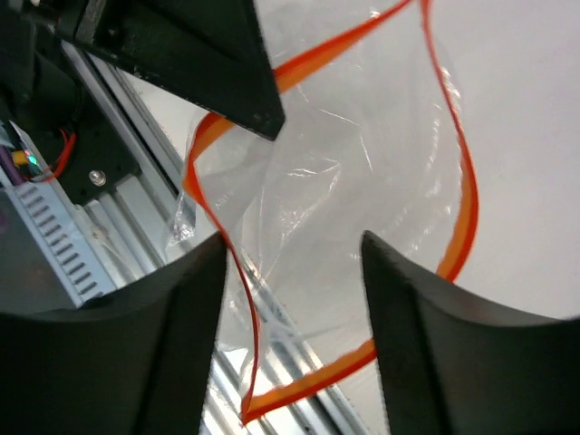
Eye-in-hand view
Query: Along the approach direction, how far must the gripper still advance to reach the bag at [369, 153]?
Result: The bag at [369, 153]: 18.4cm.
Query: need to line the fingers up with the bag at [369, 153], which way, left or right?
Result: Right, as far as I can tell.
